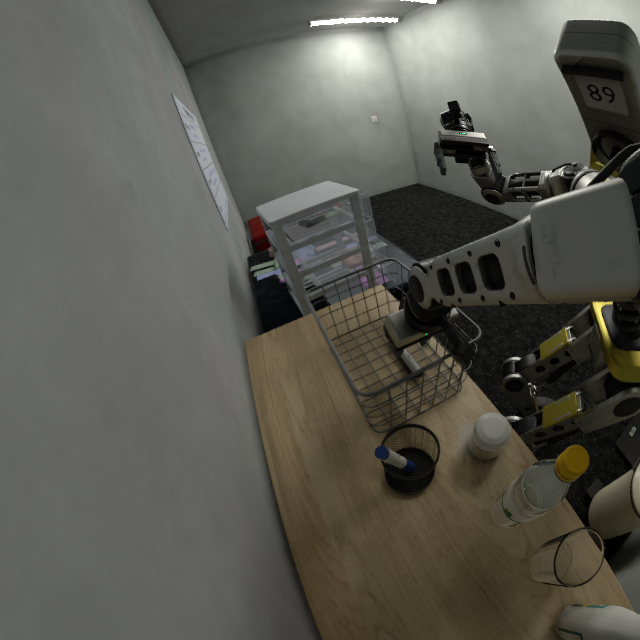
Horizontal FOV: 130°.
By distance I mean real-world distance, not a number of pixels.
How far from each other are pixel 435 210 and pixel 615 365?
308.5 cm

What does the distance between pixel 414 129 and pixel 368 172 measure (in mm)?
990

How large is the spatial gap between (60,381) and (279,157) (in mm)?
3792

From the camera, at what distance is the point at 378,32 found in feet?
7.918

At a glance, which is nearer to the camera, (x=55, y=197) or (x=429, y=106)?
(x=55, y=197)

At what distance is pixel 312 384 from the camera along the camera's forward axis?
0.590 m

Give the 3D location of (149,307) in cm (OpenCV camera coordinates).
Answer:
(-20.6, -1.5, 29.9)

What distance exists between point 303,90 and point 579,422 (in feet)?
13.195

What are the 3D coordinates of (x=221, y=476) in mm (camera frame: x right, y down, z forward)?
(-119, 189, 291)

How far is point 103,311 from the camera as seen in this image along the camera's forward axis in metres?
0.202

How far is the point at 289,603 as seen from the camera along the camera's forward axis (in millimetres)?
231

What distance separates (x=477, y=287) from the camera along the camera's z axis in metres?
0.208

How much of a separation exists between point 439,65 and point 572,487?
12.966 feet

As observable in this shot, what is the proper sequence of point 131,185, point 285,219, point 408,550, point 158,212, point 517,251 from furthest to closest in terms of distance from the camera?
1. point 285,219
2. point 158,212
3. point 131,185
4. point 408,550
5. point 517,251

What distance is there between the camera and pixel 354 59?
263.5 centimetres

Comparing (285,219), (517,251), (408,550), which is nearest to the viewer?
(517,251)

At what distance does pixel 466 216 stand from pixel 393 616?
3.317 metres

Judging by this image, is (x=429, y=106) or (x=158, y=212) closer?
(x=158, y=212)

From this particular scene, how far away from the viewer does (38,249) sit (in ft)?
0.425

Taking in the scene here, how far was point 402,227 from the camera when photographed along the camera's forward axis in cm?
284.2

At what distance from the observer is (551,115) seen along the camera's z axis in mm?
1367

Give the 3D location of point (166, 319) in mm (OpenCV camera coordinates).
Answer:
(-203, -1, 337)

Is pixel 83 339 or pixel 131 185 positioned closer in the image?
pixel 83 339
